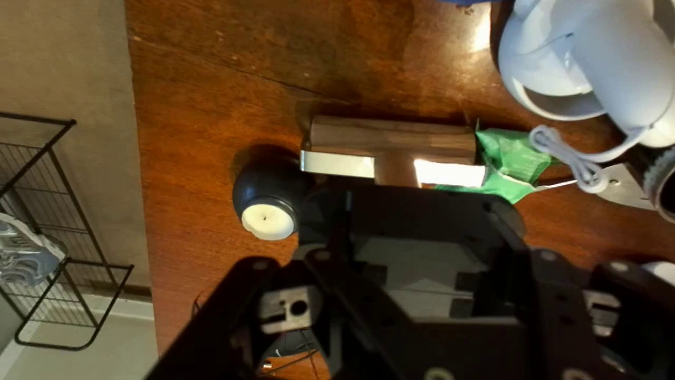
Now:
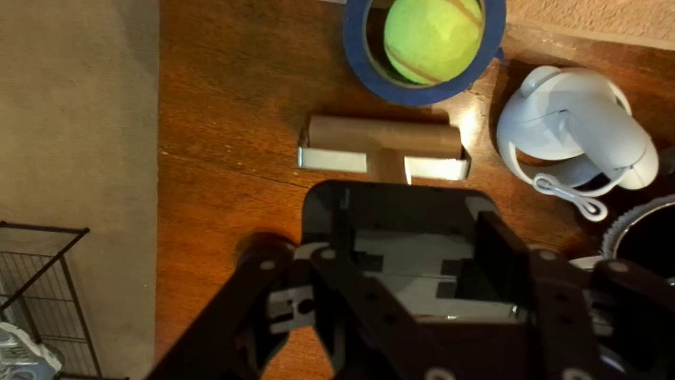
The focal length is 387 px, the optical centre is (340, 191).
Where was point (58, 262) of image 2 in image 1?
[46, 154]
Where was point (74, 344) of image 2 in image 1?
[75, 234]
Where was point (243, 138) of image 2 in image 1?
[239, 22]
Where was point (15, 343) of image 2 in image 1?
[14, 233]
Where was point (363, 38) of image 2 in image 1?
out of view
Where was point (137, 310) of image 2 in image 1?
[135, 205]
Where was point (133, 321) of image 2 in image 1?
[132, 215]
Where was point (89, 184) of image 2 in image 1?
[69, 71]
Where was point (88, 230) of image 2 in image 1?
[75, 122]
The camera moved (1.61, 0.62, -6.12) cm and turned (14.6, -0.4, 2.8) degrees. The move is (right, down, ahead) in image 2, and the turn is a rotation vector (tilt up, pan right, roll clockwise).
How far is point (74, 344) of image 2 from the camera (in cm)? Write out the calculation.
Match in image 1: (75, 234)
Lens distortion: small
With the camera's turn undone = (75, 234) rotated by (-14.6, 0.4, -2.8) degrees = (66, 353)
Shift in y = 353 - 344 = 9 px, too small to triangulate
Depth by eye ≈ 150.9 cm
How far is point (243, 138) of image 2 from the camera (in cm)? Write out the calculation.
Match in image 1: (239, 22)
Lens distortion: small
With the camera's turn undone = (239, 22) rotated by (-14.6, 0.4, -2.8) degrees = (244, 134)
Shift in y = 134 - 138 = -4 px, too small to triangulate
Depth by eye ≈ 33.2 cm
